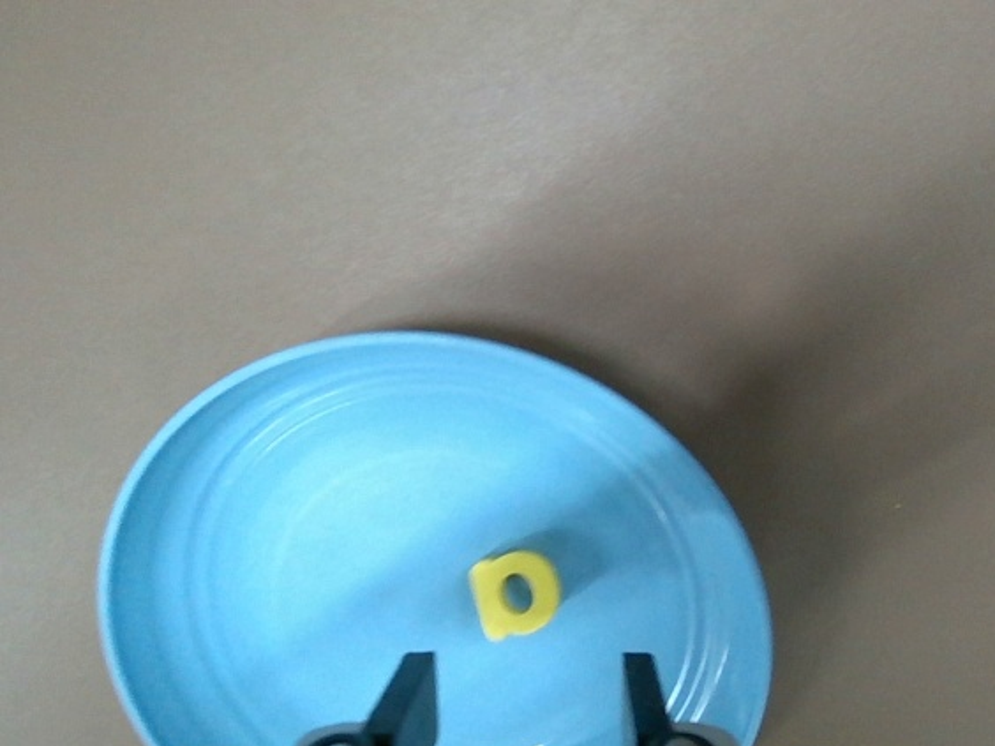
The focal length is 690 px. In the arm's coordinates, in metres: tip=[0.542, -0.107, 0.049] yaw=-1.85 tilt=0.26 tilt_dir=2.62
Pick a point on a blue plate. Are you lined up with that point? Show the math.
Blue plate: at (265, 529)
Spot straight below the gripper: (543, 597)
Error right in the image ≈ -0.085 m
Error up in the image ≈ 0.017 m
Image right, in the arm's axes = (cos(yaw), sin(yaw)) = (cos(-1.85), sin(-1.85)) = (-0.276, -0.961)
Image up, in the arm's axes = (-sin(yaw), cos(yaw)) = (0.961, -0.276)
Move = error right × image right + error up × image up = -0.085 × (-0.276, -0.961) + 0.017 × (0.961, -0.276) = (0.040, 0.077) m
Goal = tip + move = (0.542, -0.107) + (0.040, 0.077) = (0.582, -0.030) m
Distance to move = √(0.040² + 0.077²) = 0.087 m
Lined up (within 0.02 m)? 0.087 ≥ 0.02, so no
